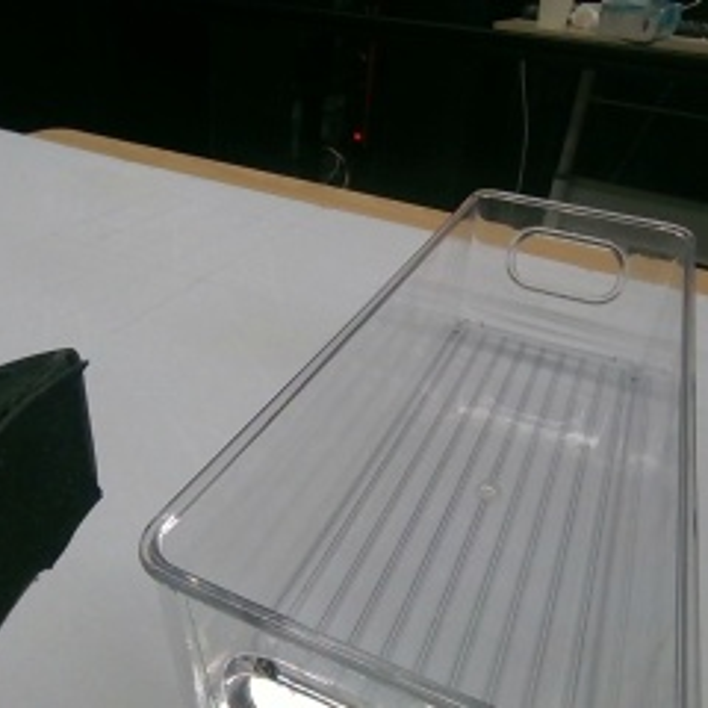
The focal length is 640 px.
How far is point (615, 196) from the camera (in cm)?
166.1
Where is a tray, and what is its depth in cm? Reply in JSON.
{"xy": [420, 550], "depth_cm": 22.2}
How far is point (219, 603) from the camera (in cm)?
11.9
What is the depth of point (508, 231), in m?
0.316
